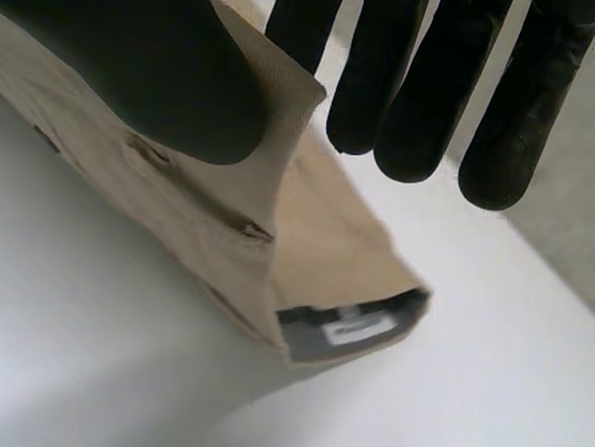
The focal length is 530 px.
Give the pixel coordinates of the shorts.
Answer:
(309, 265)

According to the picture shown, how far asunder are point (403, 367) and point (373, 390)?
4.0 cm

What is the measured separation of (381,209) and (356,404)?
0.744ft

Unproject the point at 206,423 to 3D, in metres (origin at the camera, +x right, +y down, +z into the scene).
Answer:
(-0.046, 0.101, 0.275)

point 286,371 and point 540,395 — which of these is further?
point 540,395

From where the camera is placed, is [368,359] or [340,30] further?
[340,30]

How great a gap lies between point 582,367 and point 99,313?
48.7 centimetres

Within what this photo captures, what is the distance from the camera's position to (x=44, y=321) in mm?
261

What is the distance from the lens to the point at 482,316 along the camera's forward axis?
49.2 cm

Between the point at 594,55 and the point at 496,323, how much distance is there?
357 mm

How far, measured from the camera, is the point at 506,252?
629 millimetres

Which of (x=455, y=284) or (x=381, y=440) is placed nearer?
(x=381, y=440)

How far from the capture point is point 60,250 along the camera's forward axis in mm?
288

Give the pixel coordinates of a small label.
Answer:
(356, 328)

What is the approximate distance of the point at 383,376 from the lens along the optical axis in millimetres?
363

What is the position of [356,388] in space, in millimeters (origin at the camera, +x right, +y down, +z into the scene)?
(38, 106, 343)

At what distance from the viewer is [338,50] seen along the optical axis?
2.580ft

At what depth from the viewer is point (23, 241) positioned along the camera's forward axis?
28.0cm

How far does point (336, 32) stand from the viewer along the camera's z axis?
814mm
